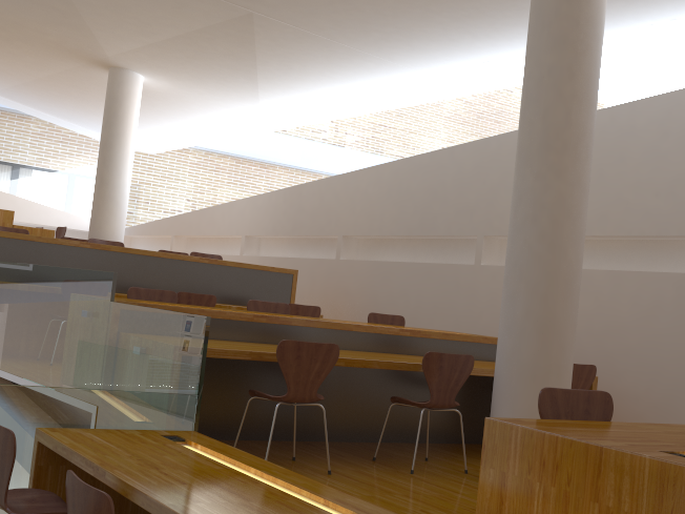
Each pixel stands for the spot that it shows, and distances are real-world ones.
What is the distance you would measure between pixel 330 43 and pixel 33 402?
18.1 feet

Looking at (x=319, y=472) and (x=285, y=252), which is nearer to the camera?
(x=319, y=472)

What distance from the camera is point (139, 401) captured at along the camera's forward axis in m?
4.28

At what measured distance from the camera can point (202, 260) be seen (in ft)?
28.7

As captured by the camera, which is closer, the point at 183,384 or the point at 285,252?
the point at 183,384

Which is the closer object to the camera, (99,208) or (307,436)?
(307,436)

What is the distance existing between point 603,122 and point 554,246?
2520 mm

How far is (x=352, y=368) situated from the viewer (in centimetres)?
622

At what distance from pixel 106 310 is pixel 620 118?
4194 mm

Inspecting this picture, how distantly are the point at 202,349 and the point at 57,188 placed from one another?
11.6 meters

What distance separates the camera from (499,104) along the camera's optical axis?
8.50m

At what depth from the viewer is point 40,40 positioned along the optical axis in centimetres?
1075

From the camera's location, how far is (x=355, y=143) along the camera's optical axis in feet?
33.9

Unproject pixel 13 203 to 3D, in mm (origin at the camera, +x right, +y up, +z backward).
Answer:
(-5222, 849, -14552)

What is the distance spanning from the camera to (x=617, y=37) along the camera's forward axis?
744 cm

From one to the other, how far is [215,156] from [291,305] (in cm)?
517

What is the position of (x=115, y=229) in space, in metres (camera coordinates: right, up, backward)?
(-2.74, 0.33, -11.13)

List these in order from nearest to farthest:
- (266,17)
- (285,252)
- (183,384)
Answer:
(183,384), (266,17), (285,252)

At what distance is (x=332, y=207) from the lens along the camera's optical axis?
10.3 meters

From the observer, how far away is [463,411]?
6788 millimetres

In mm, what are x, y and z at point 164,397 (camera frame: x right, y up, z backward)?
(-834, -659, -4341)

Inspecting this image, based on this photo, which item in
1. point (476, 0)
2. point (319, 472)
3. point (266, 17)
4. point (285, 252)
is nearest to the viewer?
point (319, 472)

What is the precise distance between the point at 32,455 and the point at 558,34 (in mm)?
3550
